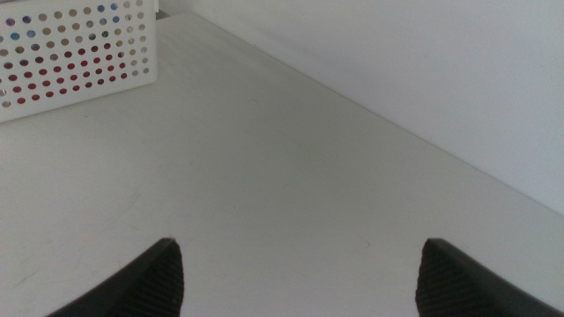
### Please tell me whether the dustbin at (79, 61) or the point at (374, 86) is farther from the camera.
the point at (374, 86)

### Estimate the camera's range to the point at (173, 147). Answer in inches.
around 19.3 in

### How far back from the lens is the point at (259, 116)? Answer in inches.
around 22.0 in

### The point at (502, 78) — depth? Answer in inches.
around 18.1 in

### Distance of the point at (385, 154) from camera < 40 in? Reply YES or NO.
YES

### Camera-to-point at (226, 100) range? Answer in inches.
around 22.8 in

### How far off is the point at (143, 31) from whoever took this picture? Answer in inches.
around 20.4 in

